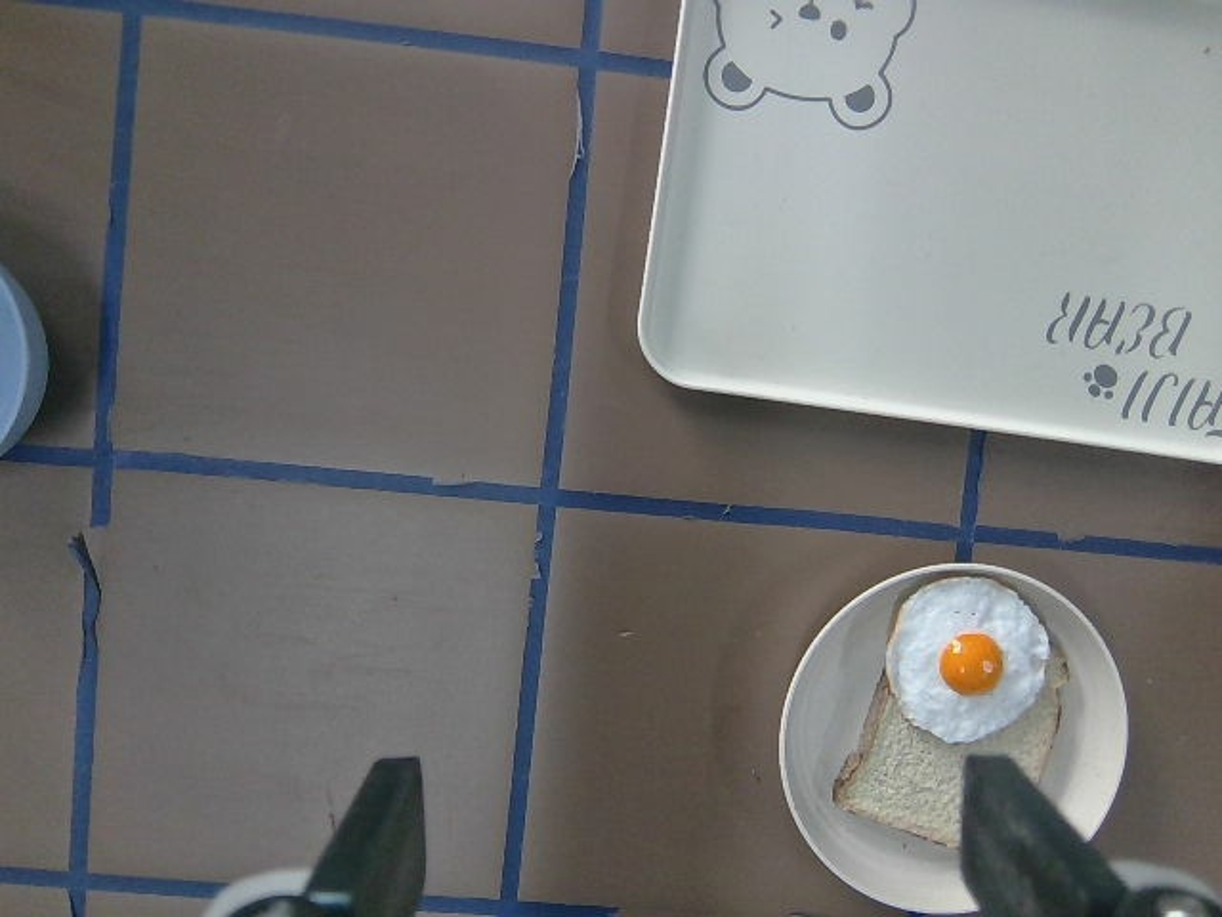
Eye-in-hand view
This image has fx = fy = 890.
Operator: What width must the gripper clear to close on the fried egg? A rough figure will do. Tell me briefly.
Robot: Just about 4 inches.
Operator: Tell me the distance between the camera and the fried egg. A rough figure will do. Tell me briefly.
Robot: 19 inches from the camera.
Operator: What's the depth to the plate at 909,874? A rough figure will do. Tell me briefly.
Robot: Somewhere near 20 inches.
